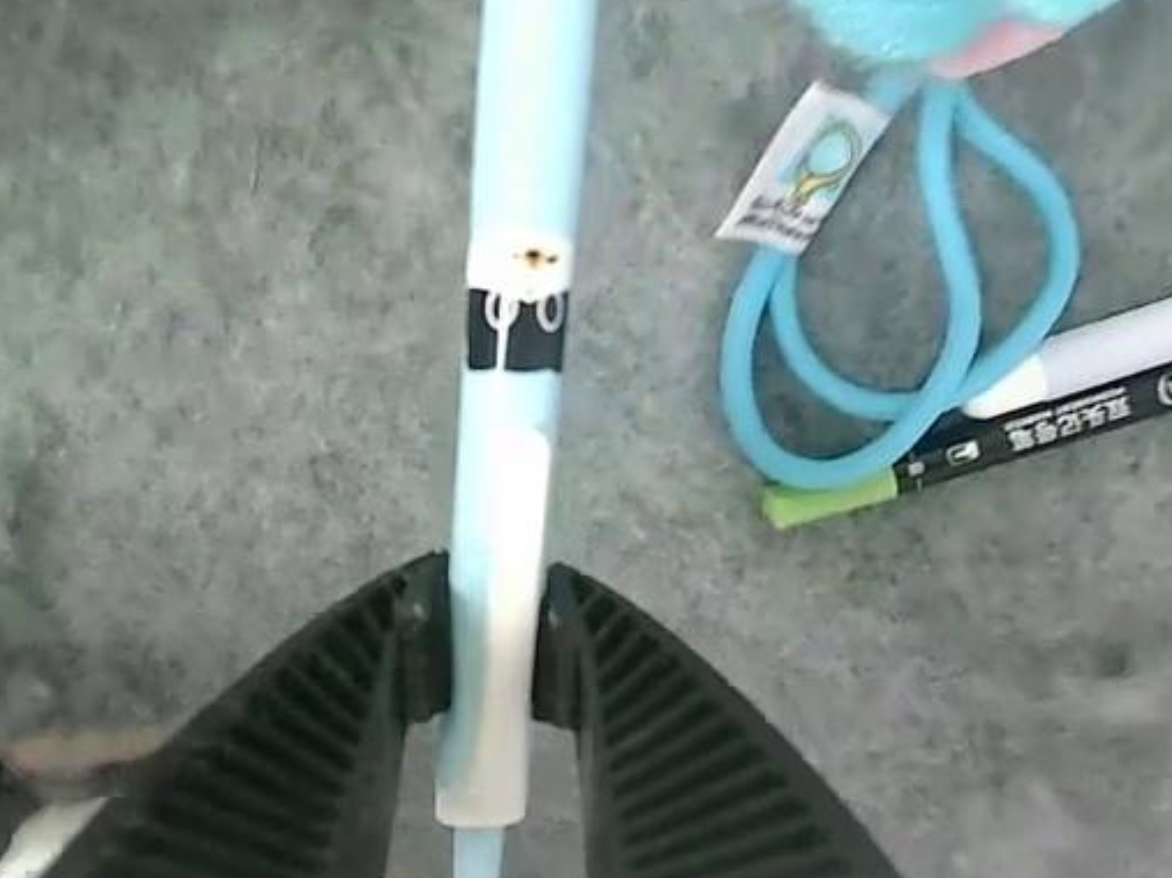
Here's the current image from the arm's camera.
[INFO] the small tag @ (800, 169) z-depth (mm): 192
[INFO] point-to-point distance the small tag @ (800, 169)–the green marker @ (865, 495) (mm): 69
[INFO] the small tag @ (800, 169) max extent (mm): 31
[INFO] closest to lens, the green marker @ (865, 495) or the pale blue pen @ (525, 222): pale blue pen
